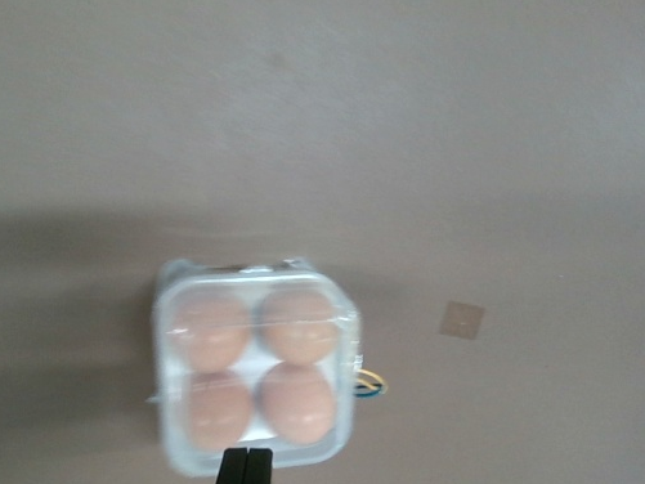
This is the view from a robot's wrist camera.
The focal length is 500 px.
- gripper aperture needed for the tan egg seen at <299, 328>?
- Around 1.5 inches across.
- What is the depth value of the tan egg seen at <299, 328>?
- Around 9.8 inches.
